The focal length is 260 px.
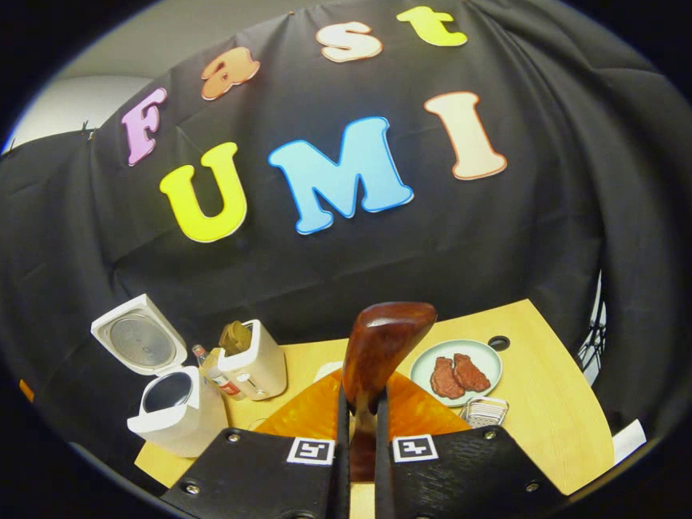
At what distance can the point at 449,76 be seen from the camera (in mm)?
524

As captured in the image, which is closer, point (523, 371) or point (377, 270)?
point (523, 371)

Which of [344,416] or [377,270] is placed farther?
[377,270]

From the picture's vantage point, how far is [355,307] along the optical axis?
81.3 centimetres

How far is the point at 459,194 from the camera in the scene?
65.1 centimetres

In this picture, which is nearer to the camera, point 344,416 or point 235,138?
point 344,416

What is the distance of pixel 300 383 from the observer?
0.614 m

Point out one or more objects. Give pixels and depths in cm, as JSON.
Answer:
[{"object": "wooden table", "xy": [549, 400], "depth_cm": 29.9}, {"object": "dark brown wooden spoon", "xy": [383, 351], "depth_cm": 8.2}, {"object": "plate", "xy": [422, 360], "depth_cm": 54.6}, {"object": "cooker", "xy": [174, 408], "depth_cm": 34.5}, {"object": "metal grater", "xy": [485, 410], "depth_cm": 31.1}, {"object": "small bottle", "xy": [214, 375], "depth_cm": 54.2}]

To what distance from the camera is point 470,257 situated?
70.8cm

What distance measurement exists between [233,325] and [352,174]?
566 millimetres

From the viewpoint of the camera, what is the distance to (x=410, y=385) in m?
0.113

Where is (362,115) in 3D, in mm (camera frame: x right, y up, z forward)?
(40, 456, 608)

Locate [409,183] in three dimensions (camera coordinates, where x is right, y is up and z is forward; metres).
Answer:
(0.173, 0.238, 0.663)

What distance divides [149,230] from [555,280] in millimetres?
1462

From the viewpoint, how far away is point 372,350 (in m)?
0.083

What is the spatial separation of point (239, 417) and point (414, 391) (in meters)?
0.667

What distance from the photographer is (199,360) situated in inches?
20.93

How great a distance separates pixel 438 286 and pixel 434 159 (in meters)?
0.435
